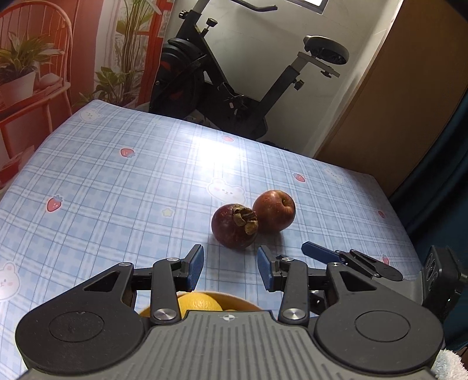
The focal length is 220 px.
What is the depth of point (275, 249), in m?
0.312
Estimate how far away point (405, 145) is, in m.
0.514
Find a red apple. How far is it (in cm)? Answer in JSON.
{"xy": [275, 209], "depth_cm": 29.2}
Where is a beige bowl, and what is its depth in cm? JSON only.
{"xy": [228, 302], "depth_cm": 21.5}
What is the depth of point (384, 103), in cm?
48.1
